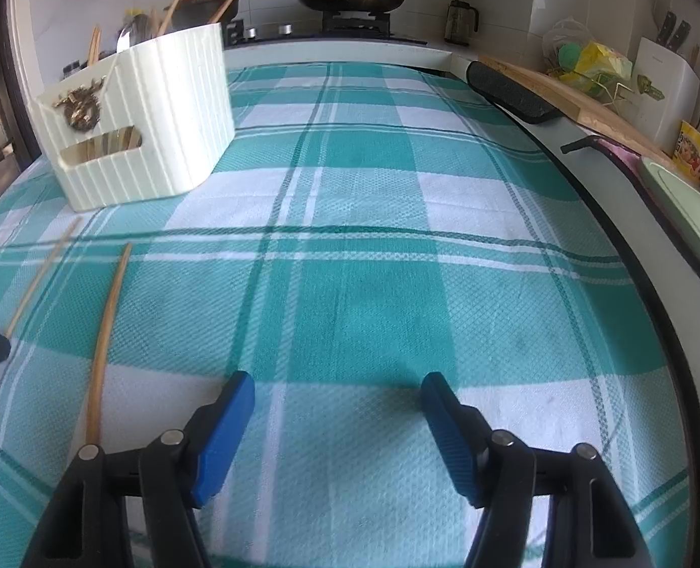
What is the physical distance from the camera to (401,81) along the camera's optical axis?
43.2 cm

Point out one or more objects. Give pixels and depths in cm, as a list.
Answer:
- caddy (140, 121): 15.0 cm

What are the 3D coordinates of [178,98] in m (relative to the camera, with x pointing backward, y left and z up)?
(-0.156, 0.112, 0.125)

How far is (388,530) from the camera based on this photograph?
83mm

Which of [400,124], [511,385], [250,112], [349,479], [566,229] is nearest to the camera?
[349,479]

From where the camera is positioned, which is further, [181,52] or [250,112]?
[250,112]

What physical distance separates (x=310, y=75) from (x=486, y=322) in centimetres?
50.7

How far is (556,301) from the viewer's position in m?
0.151

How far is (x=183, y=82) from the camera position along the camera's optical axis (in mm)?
153

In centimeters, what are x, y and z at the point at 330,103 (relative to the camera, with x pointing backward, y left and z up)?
(-33.7, 2.2, 22.4)

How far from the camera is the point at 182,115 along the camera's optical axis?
166 mm

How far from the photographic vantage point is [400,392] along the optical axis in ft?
0.389

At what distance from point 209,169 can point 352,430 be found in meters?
0.217

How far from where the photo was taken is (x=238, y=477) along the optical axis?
93mm

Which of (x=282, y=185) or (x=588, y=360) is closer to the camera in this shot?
(x=588, y=360)

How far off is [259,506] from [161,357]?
81 millimetres

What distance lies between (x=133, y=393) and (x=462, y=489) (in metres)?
0.136

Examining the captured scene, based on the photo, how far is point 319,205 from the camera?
0.195 m
